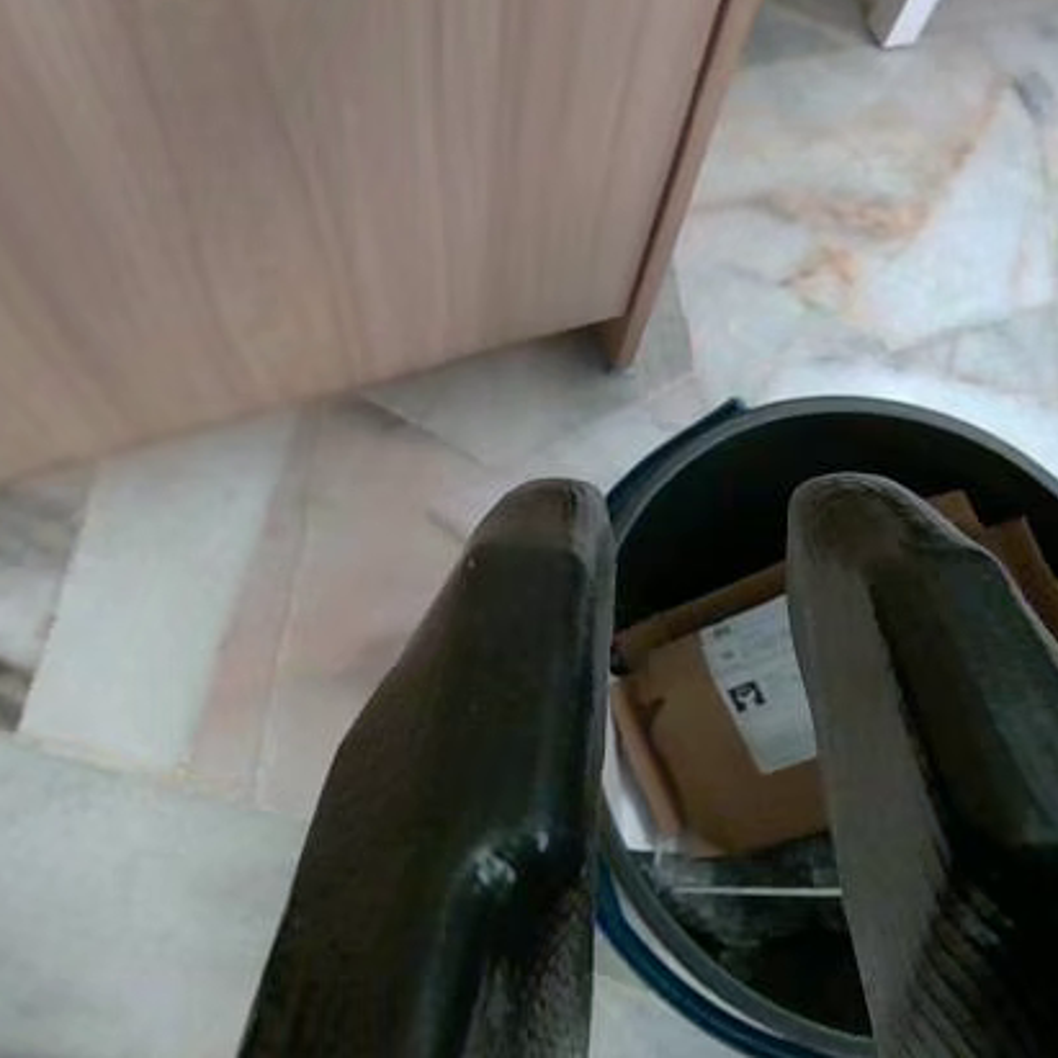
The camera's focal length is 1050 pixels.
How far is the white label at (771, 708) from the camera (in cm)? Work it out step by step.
True size ≈ 8.9 cm
Edges: (740, 614), (790, 765)
Size in the image = √((790 − 740)² + (765 − 614)²) = 159 px
Distance from the camera = focal length × true size / size in the image = 1050 × 8.9 / 159 = 58.8 cm
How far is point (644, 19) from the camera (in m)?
0.469
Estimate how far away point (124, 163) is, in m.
0.427
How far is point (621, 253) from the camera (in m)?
0.653
